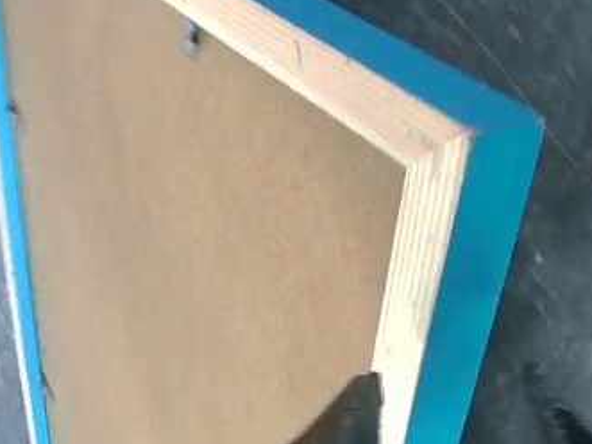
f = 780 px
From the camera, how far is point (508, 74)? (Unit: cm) 24.8 centimeters
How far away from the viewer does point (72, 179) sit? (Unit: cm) 36.9 centimeters
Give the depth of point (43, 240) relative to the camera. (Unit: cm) 41.0 centimeters
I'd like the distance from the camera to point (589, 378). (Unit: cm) 25.8 centimeters
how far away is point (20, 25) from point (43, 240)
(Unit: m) 0.102 meters
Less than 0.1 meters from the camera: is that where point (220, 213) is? nope
